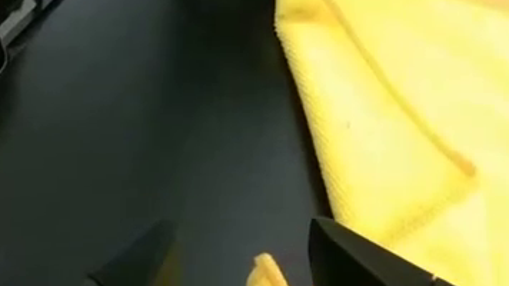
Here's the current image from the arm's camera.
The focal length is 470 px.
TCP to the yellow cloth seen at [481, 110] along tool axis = 0.162m
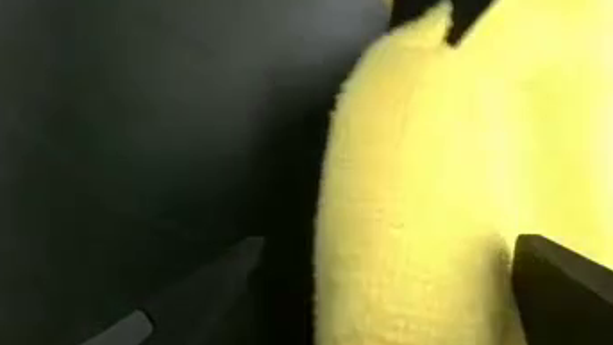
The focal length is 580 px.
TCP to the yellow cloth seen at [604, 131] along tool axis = 0.046m
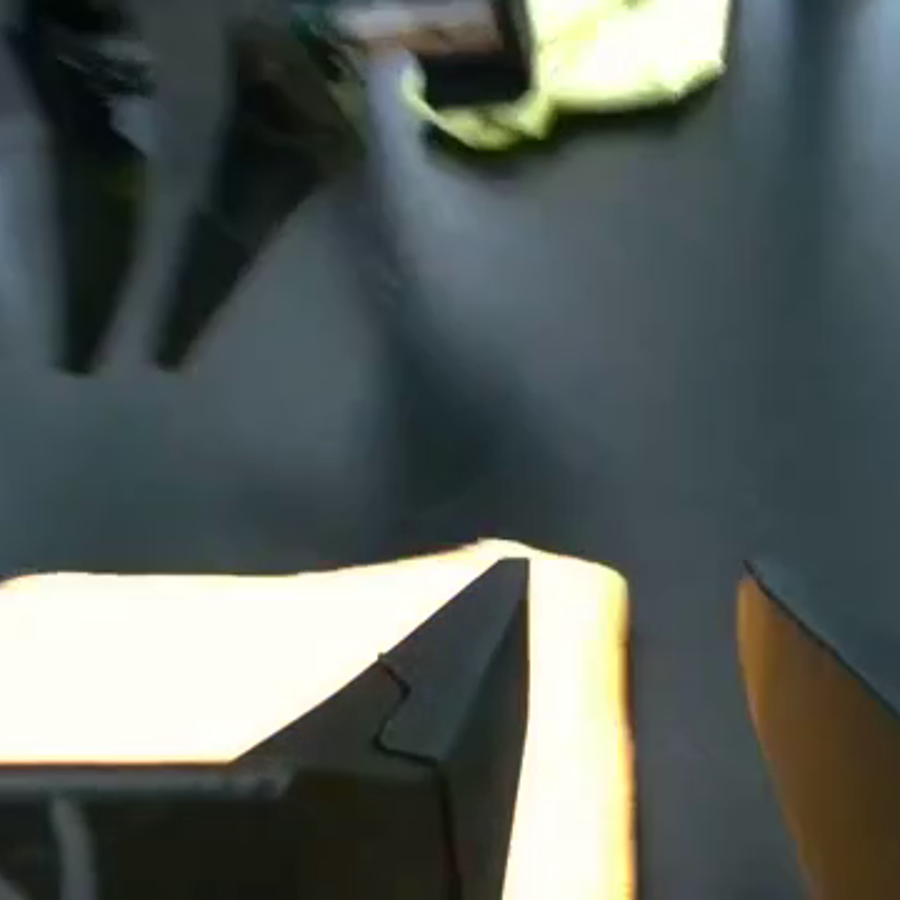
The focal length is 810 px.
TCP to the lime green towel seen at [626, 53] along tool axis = 0.296m
